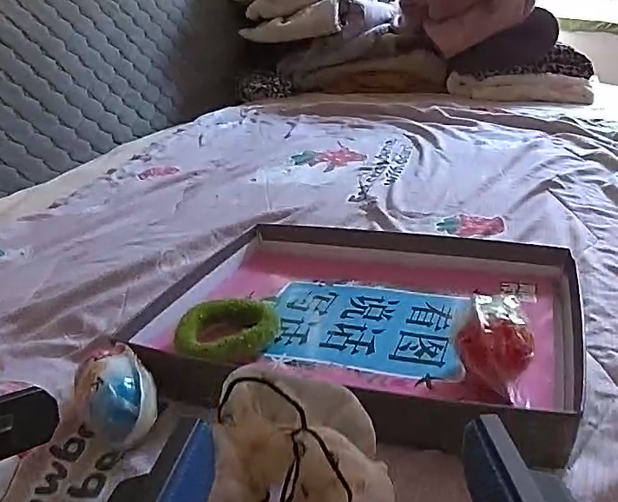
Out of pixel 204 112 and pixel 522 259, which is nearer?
pixel 522 259

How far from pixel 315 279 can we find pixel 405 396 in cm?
21.8

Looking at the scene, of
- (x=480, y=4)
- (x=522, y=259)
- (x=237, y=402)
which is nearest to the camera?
(x=237, y=402)

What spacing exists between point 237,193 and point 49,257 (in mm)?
256

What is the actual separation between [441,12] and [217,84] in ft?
2.096

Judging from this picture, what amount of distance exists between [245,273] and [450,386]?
0.797 ft

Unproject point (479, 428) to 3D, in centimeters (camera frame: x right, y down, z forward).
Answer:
(3.6, 3.8, 10.6)

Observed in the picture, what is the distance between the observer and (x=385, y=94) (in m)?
1.383

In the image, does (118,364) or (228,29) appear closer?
(118,364)

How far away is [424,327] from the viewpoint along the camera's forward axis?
0.384m

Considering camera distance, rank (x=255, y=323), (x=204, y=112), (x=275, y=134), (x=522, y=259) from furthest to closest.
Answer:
1. (x=204, y=112)
2. (x=275, y=134)
3. (x=522, y=259)
4. (x=255, y=323)

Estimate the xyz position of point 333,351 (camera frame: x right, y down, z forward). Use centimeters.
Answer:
(1.7, 6.9, 36.5)

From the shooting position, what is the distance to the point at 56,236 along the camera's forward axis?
613 mm

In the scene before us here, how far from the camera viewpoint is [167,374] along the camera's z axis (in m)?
0.330

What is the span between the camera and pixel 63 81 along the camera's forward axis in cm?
97.5

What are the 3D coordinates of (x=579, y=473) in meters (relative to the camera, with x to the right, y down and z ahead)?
(0.140, 0.115, 0.235)

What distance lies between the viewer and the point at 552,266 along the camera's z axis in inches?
16.87

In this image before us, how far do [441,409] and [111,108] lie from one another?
1.061 m

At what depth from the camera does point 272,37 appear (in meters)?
1.410

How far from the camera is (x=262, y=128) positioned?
997 mm

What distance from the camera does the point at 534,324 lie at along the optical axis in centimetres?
36.6

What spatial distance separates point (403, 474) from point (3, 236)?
589mm

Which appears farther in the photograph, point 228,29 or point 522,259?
point 228,29
